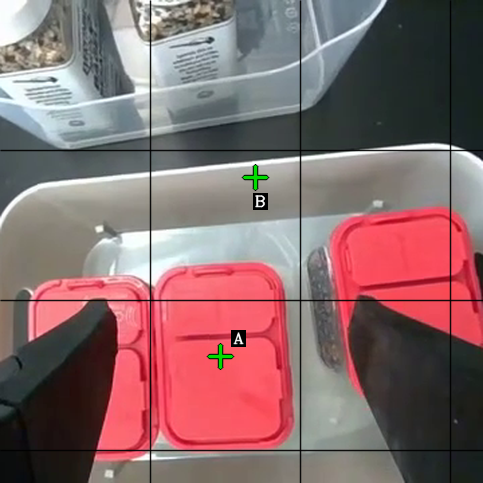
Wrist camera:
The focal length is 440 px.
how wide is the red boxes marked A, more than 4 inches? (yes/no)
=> No.
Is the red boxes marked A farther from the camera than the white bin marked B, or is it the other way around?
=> white bin
